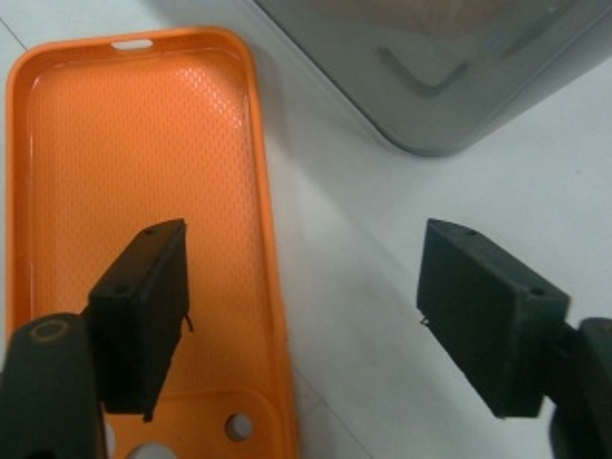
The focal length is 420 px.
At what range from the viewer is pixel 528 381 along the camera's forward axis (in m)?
0.068

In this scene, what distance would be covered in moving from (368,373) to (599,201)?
0.089m

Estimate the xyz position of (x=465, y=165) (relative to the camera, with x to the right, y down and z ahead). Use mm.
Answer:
(49, -20, 135)

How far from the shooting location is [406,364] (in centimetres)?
12.6

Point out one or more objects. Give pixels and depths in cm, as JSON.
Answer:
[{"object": "orange phone case", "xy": [140, 144], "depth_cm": 12.6}]

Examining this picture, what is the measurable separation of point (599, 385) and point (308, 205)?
0.087 meters

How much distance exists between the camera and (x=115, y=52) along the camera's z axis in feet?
0.412

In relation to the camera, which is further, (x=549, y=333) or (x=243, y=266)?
(x=243, y=266)

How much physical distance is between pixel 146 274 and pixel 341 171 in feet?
0.258

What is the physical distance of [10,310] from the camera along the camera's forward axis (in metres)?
0.108

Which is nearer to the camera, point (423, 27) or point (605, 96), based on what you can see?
point (423, 27)

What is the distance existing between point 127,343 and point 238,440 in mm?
70

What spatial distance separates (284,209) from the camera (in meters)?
0.129

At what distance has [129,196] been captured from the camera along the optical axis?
0.405 feet

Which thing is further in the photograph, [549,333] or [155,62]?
[155,62]

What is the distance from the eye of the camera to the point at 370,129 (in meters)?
0.134

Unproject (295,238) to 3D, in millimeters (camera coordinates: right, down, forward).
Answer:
(-4, 3, 128)

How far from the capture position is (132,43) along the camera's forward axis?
4.95 inches
